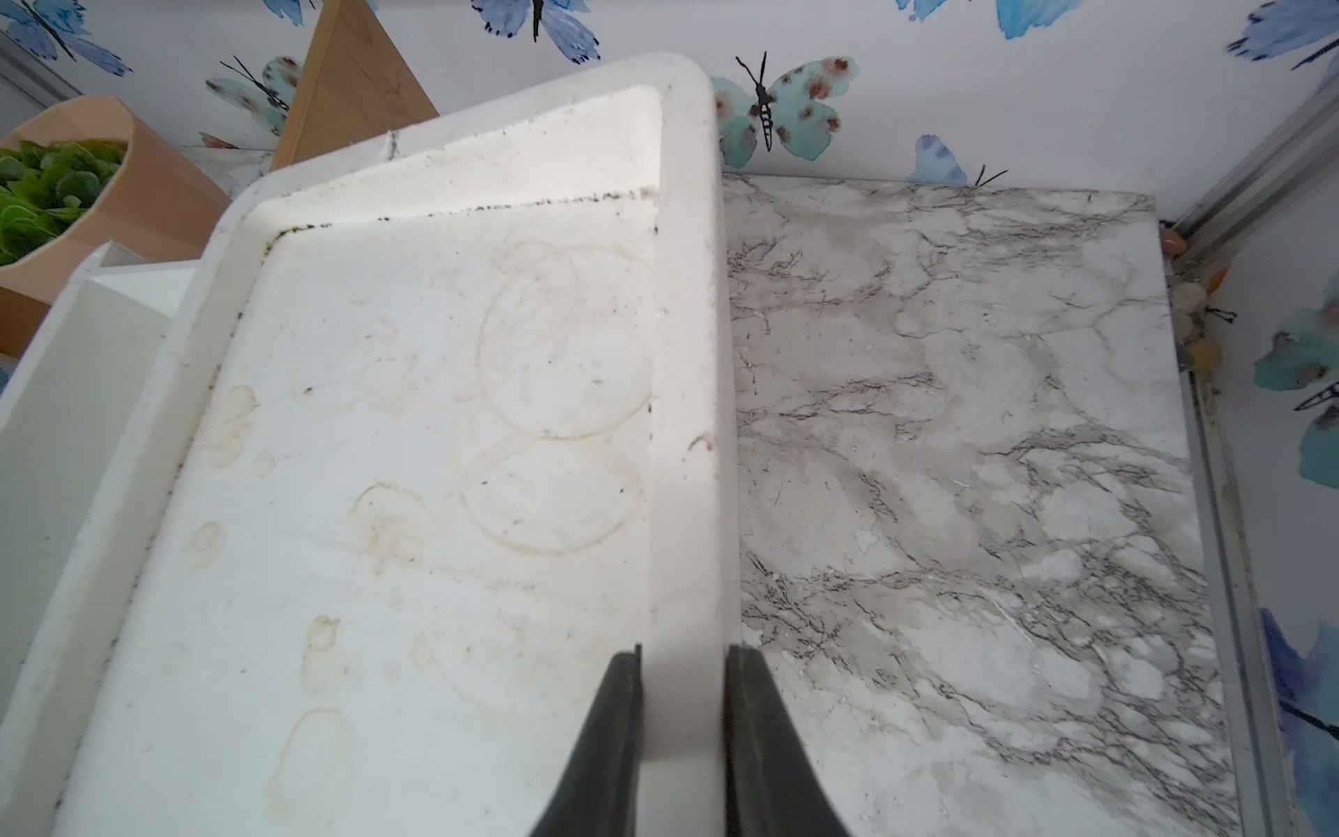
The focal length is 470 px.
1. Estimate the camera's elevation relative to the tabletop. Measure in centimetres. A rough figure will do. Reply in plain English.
It's 36cm up.
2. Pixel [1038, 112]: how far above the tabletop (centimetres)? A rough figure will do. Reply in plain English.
Its height is 6cm.
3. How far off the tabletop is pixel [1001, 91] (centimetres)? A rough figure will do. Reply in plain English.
Its height is 8cm.
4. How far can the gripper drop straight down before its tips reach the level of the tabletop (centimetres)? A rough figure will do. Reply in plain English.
The tips are 26cm up.
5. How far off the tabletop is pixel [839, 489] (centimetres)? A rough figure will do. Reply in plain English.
It's 0cm up.
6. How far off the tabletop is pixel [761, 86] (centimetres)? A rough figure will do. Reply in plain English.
Its height is 7cm.
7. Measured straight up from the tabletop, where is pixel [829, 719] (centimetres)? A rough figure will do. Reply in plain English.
It's 0cm up.
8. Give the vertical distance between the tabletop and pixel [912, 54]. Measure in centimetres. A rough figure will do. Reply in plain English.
It's 10cm up.
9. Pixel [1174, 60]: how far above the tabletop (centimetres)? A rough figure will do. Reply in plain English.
It's 10cm up.
